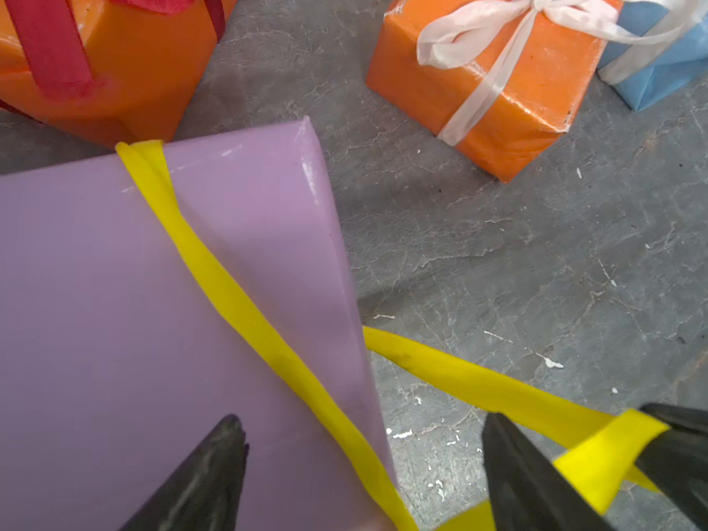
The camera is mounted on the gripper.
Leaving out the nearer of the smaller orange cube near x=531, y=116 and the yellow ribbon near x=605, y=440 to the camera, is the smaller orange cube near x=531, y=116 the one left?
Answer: yes
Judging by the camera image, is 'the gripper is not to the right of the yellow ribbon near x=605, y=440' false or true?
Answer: true
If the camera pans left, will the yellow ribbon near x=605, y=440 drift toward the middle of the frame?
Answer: no
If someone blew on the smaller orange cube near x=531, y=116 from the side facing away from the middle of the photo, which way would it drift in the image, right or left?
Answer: left
